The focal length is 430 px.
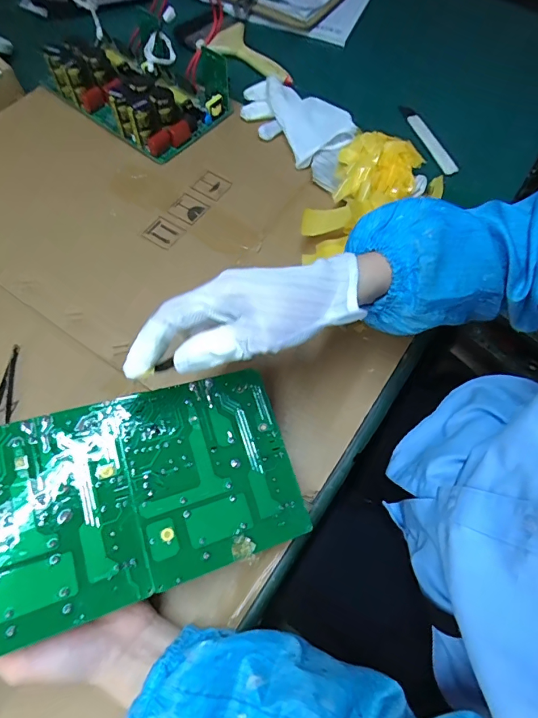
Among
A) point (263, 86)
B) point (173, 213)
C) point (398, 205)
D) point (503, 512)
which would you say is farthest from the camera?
point (263, 86)

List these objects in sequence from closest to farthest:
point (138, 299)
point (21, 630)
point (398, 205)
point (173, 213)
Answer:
point (21, 630), point (398, 205), point (138, 299), point (173, 213)

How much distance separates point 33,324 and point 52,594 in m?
0.278

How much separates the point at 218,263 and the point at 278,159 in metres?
0.227

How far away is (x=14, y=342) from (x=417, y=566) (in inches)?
18.32

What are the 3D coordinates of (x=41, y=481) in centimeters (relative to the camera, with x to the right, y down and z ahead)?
(-15.5, 8.3, 29.4)

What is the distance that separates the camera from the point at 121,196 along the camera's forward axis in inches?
20.62

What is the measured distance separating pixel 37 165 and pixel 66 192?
0.055 metres

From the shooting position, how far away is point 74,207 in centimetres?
51.0

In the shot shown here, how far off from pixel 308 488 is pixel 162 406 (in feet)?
0.476

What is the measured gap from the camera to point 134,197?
1.722 feet

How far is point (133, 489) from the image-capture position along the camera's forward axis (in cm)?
30.7

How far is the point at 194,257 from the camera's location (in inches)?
19.07

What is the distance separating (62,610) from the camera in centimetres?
26.8

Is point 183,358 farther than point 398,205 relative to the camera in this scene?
No

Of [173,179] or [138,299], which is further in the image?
[173,179]

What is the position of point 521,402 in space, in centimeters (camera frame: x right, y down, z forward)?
(26.9, 4.6, 46.0)

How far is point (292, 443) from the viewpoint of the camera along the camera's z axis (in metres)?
0.394

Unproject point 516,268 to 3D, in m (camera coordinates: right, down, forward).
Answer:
(0.193, -0.071, 0.338)

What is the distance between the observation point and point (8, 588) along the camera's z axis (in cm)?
26.6

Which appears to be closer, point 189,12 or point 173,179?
point 173,179

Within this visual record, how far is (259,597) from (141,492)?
137 millimetres

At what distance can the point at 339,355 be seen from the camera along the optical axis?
1.411 ft
